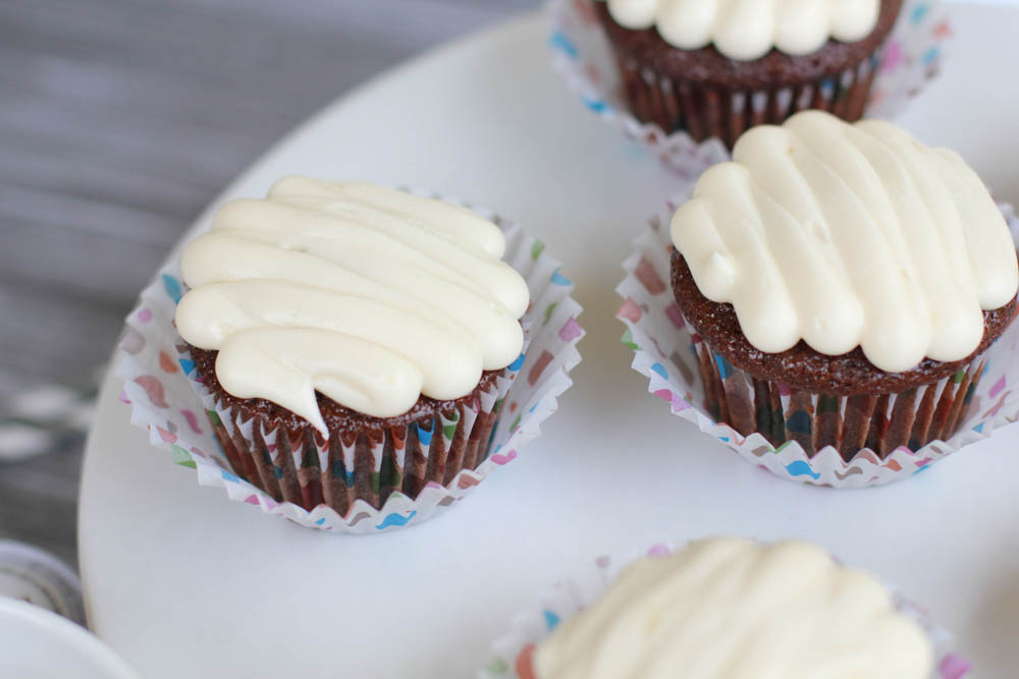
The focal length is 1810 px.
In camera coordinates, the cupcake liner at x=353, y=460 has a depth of 33.7 centimeters.
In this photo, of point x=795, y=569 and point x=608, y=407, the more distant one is point x=608, y=407.
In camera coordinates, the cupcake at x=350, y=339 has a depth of 32.2 centimeters.
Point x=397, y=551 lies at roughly 33.9 centimeters from the camera.
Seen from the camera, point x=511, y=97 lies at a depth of 42.0 centimeters.
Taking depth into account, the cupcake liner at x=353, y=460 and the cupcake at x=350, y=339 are 2.7 centimeters apart.
